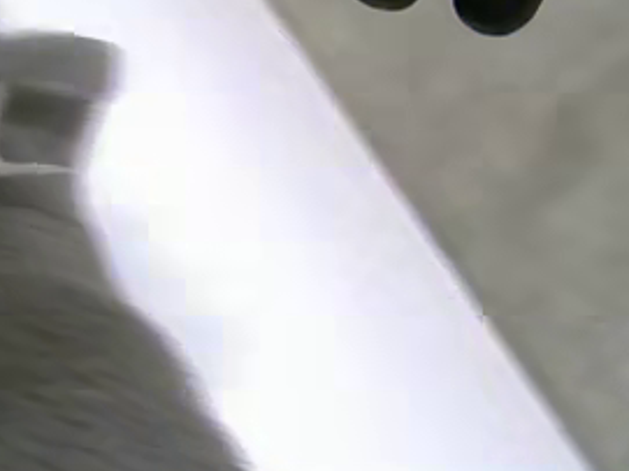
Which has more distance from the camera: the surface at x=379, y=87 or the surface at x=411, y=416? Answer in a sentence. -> I think the surface at x=379, y=87.
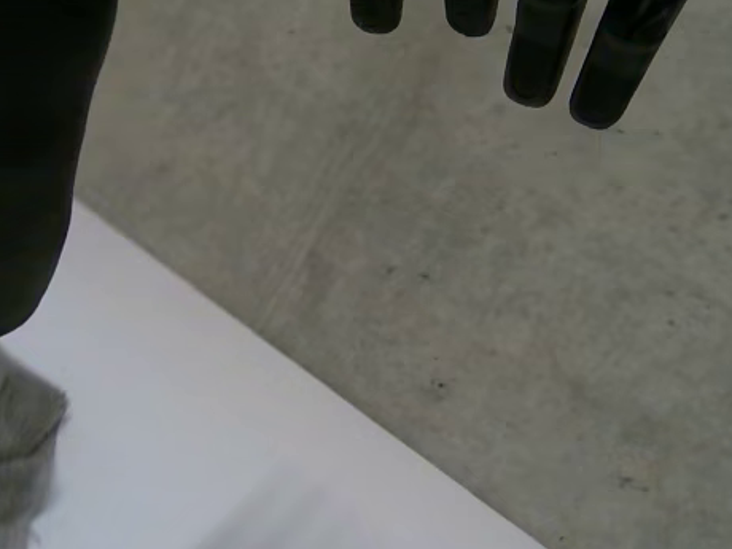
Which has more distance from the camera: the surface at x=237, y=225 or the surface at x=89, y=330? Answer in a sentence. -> I think the surface at x=237, y=225.
